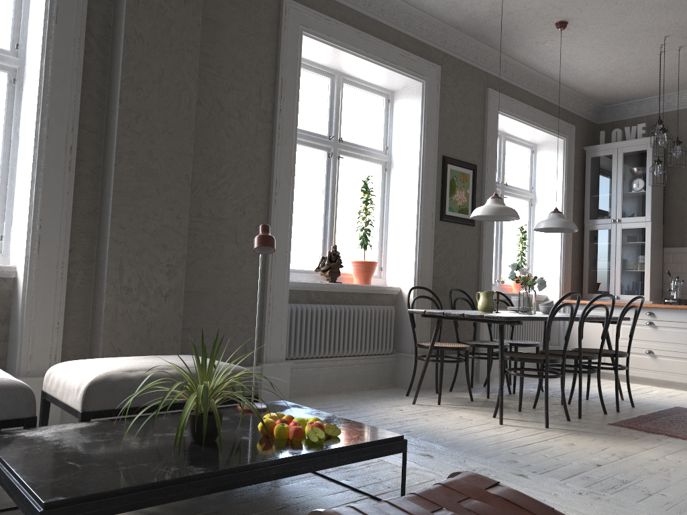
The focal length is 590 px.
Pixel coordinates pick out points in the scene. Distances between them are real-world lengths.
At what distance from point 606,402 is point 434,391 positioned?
4.78ft

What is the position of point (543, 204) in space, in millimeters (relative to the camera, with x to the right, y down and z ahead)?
(2120, -642, 7243)

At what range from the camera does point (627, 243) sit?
6.90 metres

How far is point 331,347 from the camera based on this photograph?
480 centimetres

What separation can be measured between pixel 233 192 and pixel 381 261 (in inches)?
74.4

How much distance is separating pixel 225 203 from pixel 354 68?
187cm

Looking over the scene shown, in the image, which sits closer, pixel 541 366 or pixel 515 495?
pixel 515 495

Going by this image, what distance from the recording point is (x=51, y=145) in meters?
3.29

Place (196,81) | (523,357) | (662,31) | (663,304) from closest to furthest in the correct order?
(196,81), (523,357), (662,31), (663,304)

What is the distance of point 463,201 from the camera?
579 cm

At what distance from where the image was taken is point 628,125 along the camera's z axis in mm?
7393

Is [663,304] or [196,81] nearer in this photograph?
[196,81]

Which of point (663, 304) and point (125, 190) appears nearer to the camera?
point (125, 190)

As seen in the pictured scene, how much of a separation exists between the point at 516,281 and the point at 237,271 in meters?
2.13

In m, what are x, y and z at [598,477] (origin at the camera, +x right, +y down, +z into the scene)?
(1.12, 1.07, 2.89)

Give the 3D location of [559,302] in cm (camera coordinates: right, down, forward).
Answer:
(127, 30, 396)

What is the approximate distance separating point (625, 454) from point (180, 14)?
145 inches

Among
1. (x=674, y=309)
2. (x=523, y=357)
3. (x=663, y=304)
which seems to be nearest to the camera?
(x=523, y=357)

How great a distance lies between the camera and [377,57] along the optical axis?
4.99 m

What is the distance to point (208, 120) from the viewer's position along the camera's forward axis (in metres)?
3.97

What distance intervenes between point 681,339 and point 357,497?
476cm

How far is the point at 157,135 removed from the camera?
3.52 meters

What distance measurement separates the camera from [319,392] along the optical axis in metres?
4.81
